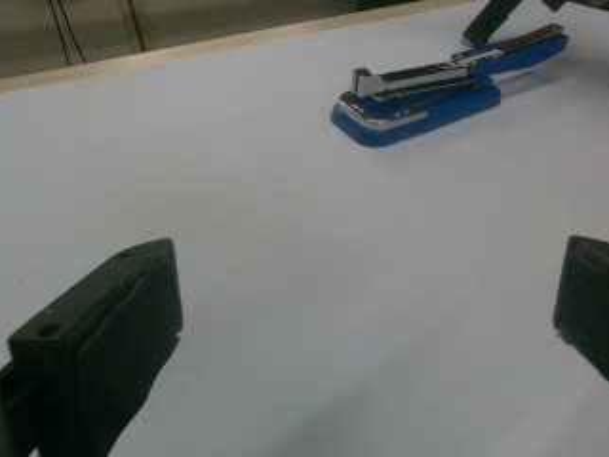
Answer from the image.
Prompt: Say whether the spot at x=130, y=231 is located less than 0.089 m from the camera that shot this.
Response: No.

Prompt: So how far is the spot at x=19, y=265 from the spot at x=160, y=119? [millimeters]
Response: 147 mm.

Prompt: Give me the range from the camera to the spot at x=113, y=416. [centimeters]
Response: 6.8 cm.

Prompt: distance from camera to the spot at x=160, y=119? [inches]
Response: 12.2 in.

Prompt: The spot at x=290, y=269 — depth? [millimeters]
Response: 200 mm.

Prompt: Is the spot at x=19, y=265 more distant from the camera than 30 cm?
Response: No.

